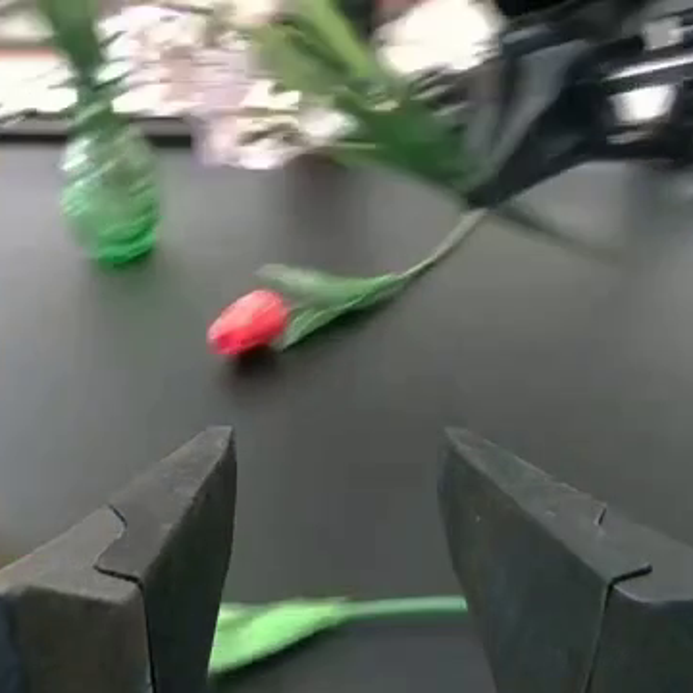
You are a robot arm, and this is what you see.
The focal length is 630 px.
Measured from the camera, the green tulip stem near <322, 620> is 250 mm away.
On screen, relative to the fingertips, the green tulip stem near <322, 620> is lower.
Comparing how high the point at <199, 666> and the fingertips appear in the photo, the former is lower.
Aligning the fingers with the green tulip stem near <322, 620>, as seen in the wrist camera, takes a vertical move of 131 mm down.
